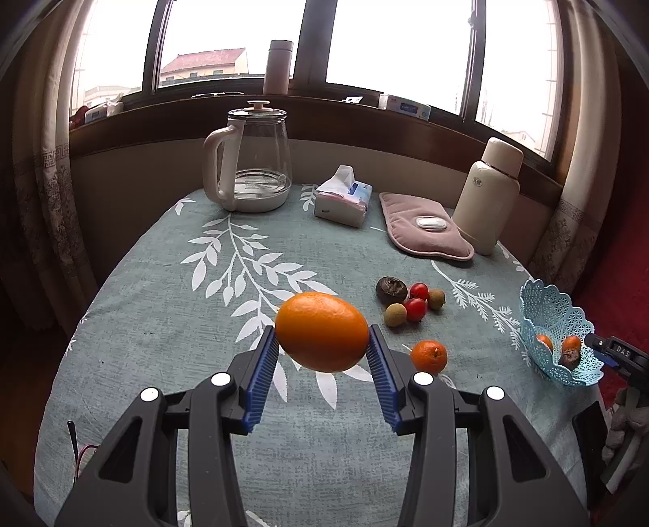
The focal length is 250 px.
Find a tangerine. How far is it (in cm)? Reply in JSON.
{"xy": [321, 330], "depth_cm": 10.4}
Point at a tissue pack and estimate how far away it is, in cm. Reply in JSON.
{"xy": [341, 198], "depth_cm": 43.9}
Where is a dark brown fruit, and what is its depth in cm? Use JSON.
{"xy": [390, 290], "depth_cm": 30.3}
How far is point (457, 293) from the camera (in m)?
0.344
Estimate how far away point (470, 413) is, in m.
0.062
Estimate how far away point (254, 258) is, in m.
0.339
